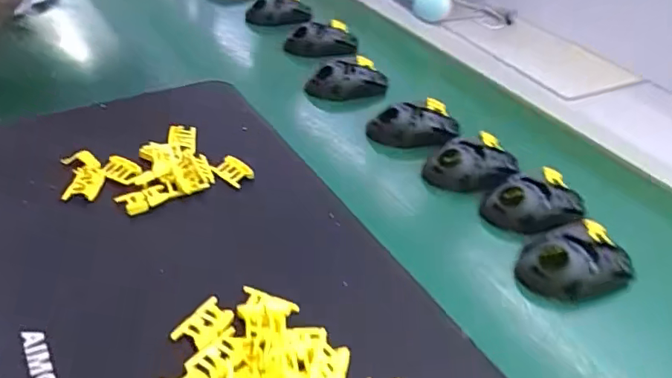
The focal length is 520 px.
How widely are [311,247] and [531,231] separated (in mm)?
226

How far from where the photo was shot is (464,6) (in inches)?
41.57

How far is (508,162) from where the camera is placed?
0.595 meters

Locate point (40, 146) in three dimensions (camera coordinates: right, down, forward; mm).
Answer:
(-301, -43, 533)

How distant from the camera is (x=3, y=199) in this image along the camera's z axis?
1.572 ft

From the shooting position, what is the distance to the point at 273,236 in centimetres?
52.3

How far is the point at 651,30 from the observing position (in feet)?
4.476

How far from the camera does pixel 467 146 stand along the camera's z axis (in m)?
0.589

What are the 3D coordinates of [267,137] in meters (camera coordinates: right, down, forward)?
(-0.077, -0.058, 0.582)

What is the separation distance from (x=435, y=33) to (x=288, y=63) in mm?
302

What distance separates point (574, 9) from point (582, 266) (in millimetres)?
958

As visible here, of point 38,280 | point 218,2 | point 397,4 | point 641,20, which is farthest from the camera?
point 641,20

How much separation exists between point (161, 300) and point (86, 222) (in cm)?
10.9

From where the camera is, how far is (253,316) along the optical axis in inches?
14.80

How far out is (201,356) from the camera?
36.3 centimetres

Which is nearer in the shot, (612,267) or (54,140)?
(612,267)

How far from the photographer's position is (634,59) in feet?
4.673

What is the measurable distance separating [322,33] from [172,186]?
0.405 meters

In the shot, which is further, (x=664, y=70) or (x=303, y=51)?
(x=664, y=70)

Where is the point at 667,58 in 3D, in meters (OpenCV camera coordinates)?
(0.917, -0.361, 1.445)

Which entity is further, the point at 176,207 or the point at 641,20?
the point at 641,20

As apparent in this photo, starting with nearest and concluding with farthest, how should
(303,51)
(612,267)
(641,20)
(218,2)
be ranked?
(612,267), (303,51), (218,2), (641,20)

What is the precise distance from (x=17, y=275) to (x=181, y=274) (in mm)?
162
